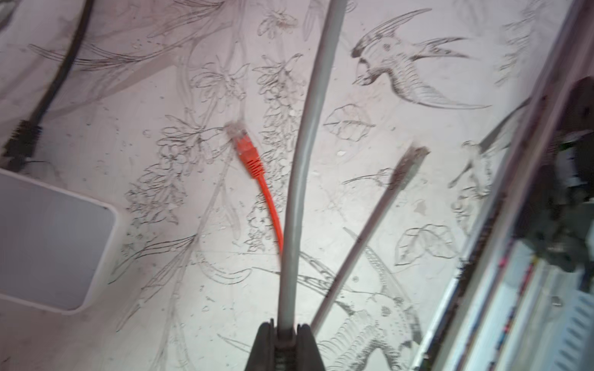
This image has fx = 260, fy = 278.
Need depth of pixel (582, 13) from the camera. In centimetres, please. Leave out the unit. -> 33.2
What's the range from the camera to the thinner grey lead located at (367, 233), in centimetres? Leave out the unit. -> 23.0
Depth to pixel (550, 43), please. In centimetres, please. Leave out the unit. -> 31.3
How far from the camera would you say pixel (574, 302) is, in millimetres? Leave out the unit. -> 267
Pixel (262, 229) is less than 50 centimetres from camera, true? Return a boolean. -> true
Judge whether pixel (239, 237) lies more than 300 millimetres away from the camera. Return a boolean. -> false
